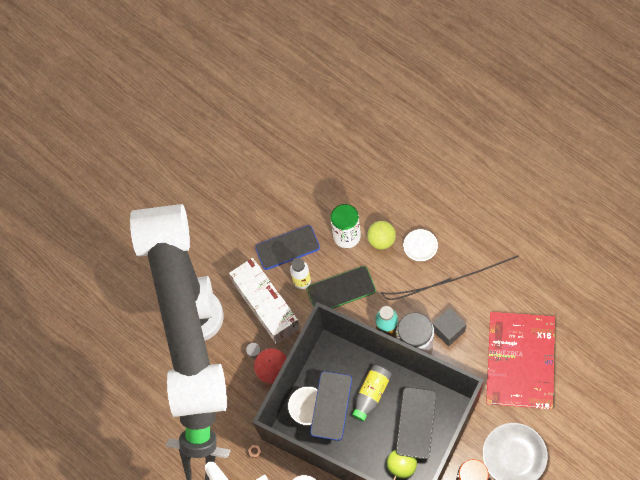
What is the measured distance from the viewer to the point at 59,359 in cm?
264.5

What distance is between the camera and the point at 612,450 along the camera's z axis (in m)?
2.476

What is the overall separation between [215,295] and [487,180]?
717 mm

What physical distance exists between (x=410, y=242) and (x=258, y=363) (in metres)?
0.472

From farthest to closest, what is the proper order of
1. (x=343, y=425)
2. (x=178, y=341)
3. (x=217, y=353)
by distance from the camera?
(x=217, y=353)
(x=343, y=425)
(x=178, y=341)

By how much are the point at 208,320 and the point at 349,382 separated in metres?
0.375

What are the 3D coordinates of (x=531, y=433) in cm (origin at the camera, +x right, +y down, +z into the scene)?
(46.8, 42.8, 248.4)

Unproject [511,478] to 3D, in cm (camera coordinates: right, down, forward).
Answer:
(41.9, 52.2, 245.9)

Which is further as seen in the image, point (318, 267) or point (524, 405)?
point (318, 267)

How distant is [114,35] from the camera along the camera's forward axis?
2.975 meters

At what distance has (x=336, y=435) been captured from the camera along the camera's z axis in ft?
8.006

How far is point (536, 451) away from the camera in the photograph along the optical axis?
8.129ft

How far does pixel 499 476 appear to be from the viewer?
245.7cm

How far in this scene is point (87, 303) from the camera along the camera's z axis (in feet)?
8.835

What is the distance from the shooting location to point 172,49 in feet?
9.666

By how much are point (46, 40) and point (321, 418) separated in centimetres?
128.8

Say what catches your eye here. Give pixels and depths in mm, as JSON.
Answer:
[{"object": "block", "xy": [449, 327], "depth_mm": 2551}, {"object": "can", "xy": [345, 225], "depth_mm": 2591}]

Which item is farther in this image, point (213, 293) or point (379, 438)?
point (213, 293)
